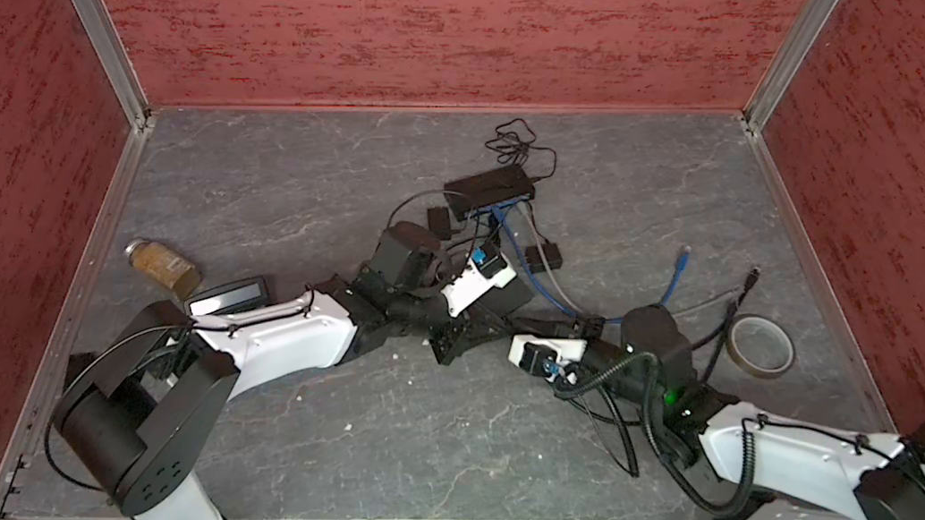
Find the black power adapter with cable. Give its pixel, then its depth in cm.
(513, 140), 119.2 cm
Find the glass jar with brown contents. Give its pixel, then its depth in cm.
(172, 272), 95.5 cm
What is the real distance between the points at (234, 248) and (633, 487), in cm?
67.2
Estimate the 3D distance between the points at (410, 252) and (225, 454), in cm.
39.5
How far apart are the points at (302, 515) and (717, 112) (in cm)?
101.1
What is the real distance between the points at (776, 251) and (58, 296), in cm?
115.1
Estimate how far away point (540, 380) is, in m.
0.904
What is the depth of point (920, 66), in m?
0.881
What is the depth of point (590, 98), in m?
1.254
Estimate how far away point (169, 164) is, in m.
1.164
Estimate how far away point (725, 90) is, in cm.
125.1
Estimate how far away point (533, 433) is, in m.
0.863
